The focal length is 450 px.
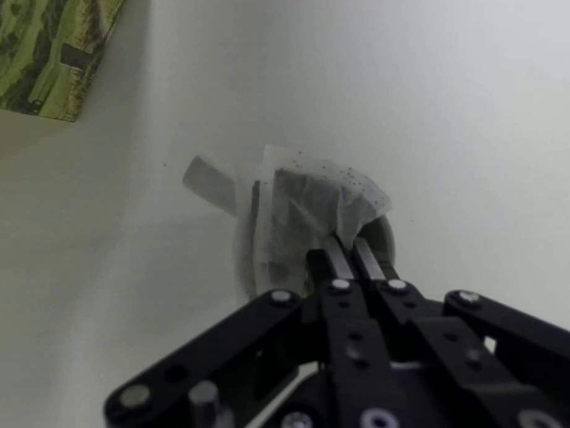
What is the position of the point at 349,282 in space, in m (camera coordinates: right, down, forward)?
(0.018, 0.020, 0.130)

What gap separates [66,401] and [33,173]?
0.167 meters

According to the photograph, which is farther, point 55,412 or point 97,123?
point 55,412

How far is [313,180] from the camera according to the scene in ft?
0.547

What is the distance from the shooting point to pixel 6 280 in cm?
31.1

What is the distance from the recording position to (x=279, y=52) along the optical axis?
289mm

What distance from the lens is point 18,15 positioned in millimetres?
192

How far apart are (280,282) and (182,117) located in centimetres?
16.1

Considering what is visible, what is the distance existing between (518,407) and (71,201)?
0.295 meters

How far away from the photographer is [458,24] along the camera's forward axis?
0.941 feet

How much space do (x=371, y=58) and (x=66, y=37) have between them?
18.0 cm

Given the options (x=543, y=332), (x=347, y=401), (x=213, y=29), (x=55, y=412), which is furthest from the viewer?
(x=55, y=412)

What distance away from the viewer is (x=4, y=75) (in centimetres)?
19.8

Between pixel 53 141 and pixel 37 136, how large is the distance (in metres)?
0.012

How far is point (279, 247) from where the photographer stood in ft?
0.578

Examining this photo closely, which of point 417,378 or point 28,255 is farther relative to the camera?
point 28,255

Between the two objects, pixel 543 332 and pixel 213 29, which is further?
pixel 213 29

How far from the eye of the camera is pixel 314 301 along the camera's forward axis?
0.128 m

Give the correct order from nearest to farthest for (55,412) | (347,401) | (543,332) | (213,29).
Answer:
(347,401) < (543,332) < (213,29) < (55,412)

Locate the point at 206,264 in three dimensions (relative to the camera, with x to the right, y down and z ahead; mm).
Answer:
(-54, 35, 310)

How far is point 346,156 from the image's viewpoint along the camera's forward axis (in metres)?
0.299

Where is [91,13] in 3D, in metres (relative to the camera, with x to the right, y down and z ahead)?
(-0.109, -0.113, 0.251)

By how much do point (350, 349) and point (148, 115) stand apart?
24.4 centimetres
